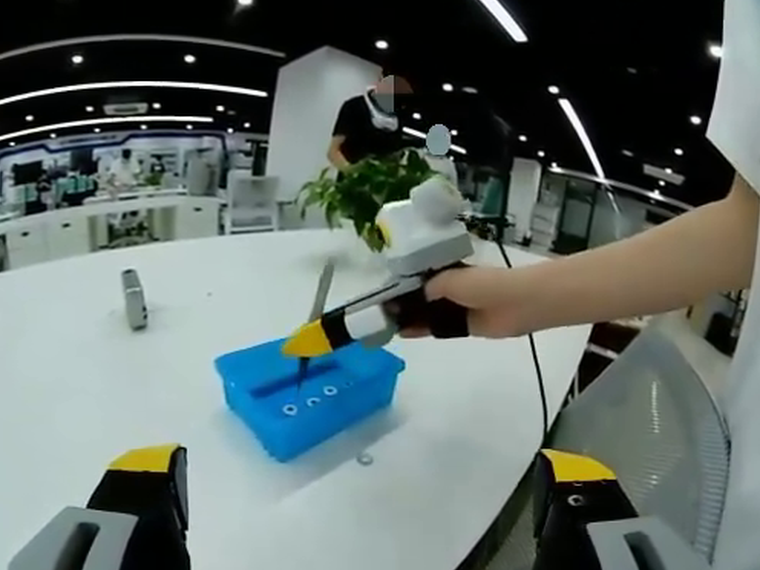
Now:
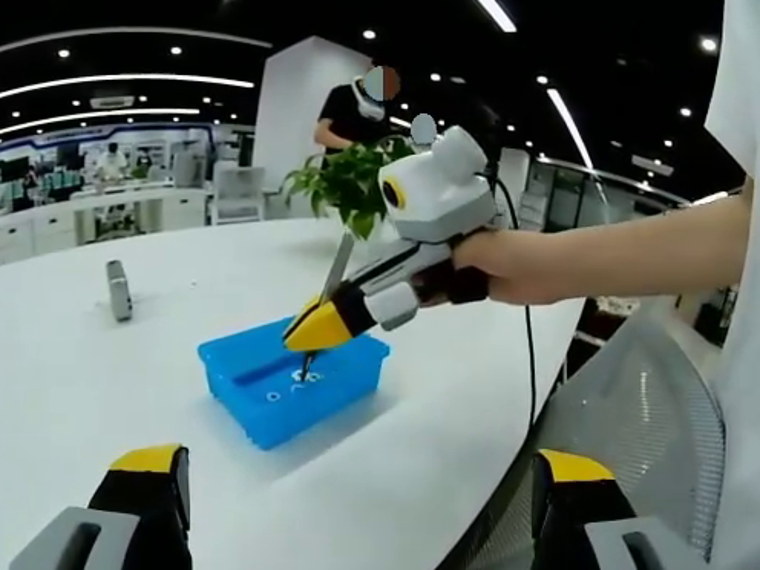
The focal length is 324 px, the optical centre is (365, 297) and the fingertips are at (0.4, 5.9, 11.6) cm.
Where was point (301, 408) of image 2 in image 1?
[317, 421]
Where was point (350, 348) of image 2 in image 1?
[362, 363]
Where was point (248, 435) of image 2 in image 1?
[265, 447]
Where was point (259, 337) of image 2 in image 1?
[274, 351]
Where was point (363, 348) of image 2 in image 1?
[377, 363]
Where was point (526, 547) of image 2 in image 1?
[534, 559]
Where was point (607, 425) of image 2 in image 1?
[616, 437]
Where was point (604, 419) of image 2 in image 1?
[614, 431]
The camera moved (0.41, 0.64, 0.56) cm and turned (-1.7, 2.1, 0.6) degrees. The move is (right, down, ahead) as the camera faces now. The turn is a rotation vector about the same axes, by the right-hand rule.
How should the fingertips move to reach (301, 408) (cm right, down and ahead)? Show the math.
Same point in image 1: (317, 421)
Lens distortion: small
Corrected for the turn = (317, 421) rotated by (1.7, -2.1, -0.6) degrees = (307, 411)
Shift in x = 307 - 301 = 6 px, too small to triangulate
Estimated depth: about 26.0 cm
Right of the camera: about -5.4 cm
Down from the camera: about 9.4 cm
From the fingertips = (right, down, depth) - fingertips = (-5.4, 9.4, 26.0) - (0.4, 5.9, 11.6) = (-5.8, 3.5, 14.4) cm
Would the fingertips close on that exact spot? no
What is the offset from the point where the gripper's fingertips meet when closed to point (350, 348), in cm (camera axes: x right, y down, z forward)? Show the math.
Same point in image 1: (362, 363)
Lens distortion: small
Corrected for the turn = (362, 363) rotated by (1.7, -2.1, -0.6) degrees = (351, 353)
Shift in y = 353 - 348 = 5 px, too small to triangulate
Estimated depth: about 37.3 cm
Right of the camera = (x - centre x) * depth / focal length = (350 - 365) * 37.3 / 324 = -1.7 cm
Down from the camera = (y - centre y) * depth / focal length = (348 - 297) * 37.3 / 324 = 5.9 cm
From the fingertips = (right, down, depth) - fingertips = (-1.7, 5.9, 37.3) - (0.4, 5.9, 11.6) = (-2.1, 0.0, 25.7) cm
Would the fingertips close on that exact spot? no
